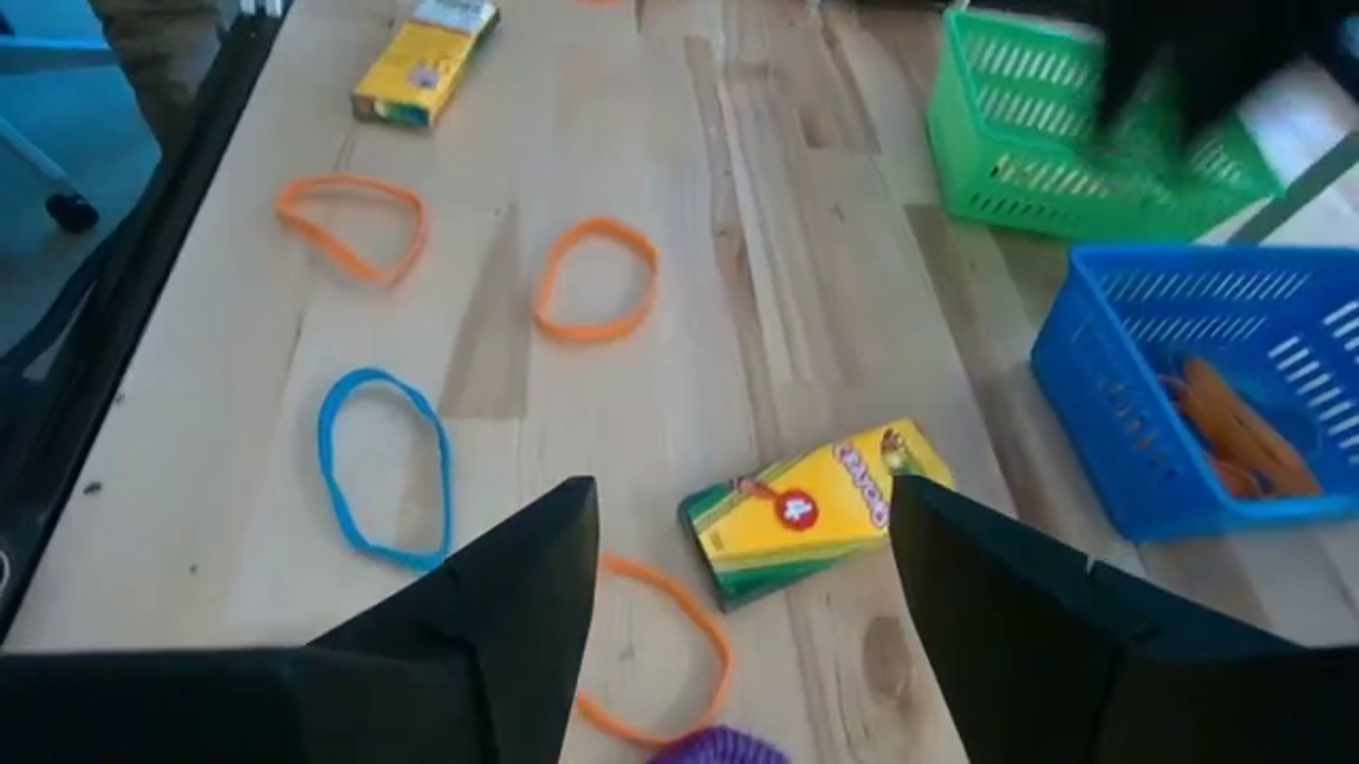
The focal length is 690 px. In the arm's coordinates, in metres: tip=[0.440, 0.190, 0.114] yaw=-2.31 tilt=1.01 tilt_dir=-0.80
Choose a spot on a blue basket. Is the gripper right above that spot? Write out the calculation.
Blue basket: pixel (1247, 306)
Spot straight below the gripper: (688, 683)
Offset right in the picture ≈ 0.250 m
Offset up in the picture ≈ 0.160 m
Picture right, in the arm's axes = (cos(yaw), sin(yaw)) = (cos(-2.31), sin(-2.31)) = (-0.674, -0.739)
Picture up, in the arm's axes = (-sin(yaw), cos(yaw)) = (0.739, -0.674)
Move = offset right × picture right + offset up × picture up = 0.250 × (-0.674, -0.739) + 0.160 × (0.739, -0.674) = (-0.050, -0.293) m
Target = tip + move = (0.440, 0.190) + (-0.050, -0.293) = (0.390, -0.103) m
Distance to move = √((-0.050)² + (-0.293)²) = 0.297 m
Lined up (within 0.02 m)? 0.297 ≥ 0.02, so no
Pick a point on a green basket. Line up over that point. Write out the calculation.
Green basket: pixel (1026, 179)
Spot straight below the gripper: (688, 683)
Offset right in the picture ≈ 0.158 m
Offset up in the picture ≈ 0.222 m
Picture right, in the arm's axes = (cos(yaw), sin(yaw)) = (cos(-2.31), sin(-2.31)) = (-0.674, -0.739)
Picture up, in the arm's axes = (-sin(yaw), cos(yaw)) = (0.739, -0.674)
Move = offset right × picture right + offset up × picture up = 0.158 × (-0.674, -0.739) + 0.222 × (0.739, -0.674) = (0.058, -0.266) m
Target = tip + move = (0.440, 0.190) + (0.058, -0.266) = (0.498, -0.076) m
Distance to move = √(0.058² + (-0.266)²) = 0.272 m
Lined up to begin with (within 0.02 m)? 0.272 ≥ 0.02, so no
